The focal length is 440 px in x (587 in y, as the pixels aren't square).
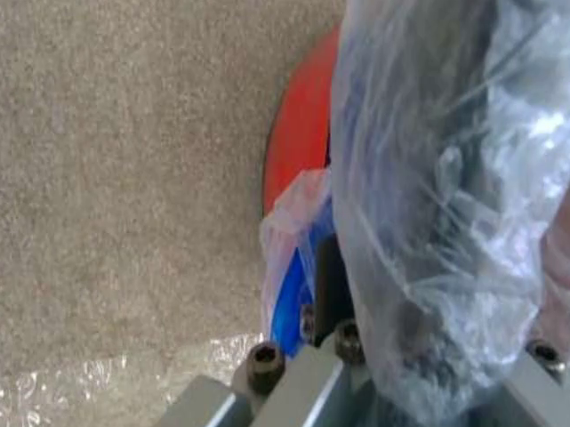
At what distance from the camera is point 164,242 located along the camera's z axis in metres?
0.311

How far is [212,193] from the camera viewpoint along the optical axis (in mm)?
313

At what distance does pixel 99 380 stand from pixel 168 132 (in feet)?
0.461

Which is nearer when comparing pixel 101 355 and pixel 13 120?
pixel 13 120

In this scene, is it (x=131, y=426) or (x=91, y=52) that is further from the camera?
(x=131, y=426)

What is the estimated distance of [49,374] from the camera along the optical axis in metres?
0.310

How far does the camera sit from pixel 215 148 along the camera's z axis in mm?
308

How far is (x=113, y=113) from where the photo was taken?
0.291 metres

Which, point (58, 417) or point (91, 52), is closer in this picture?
point (91, 52)

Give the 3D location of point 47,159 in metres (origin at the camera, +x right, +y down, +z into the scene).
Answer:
(-0.148, -0.025, 0.288)

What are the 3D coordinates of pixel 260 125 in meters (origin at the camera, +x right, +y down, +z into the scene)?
(-0.016, -0.047, 0.312)

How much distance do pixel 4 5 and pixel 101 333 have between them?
0.534ft

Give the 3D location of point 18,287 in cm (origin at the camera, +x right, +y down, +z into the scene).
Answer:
(-17.1, 3.6, 29.6)

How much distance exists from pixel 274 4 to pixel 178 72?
74 millimetres

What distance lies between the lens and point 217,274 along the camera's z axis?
32.4 cm

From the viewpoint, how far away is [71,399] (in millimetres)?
316

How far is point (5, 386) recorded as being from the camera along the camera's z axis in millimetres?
305

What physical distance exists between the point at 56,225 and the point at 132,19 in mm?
111

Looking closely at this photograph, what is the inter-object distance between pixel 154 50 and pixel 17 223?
0.119m

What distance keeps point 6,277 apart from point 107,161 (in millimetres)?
83

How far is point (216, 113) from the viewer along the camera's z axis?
0.999 feet
